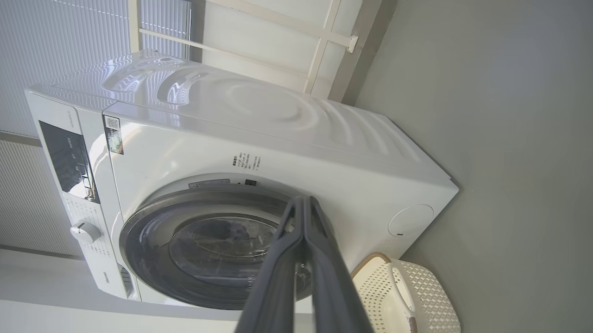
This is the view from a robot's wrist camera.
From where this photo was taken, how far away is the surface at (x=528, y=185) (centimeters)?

35 centimetres.

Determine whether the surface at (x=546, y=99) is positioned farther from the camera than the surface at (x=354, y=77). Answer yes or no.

No.

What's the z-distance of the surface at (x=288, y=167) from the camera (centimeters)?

36 centimetres.

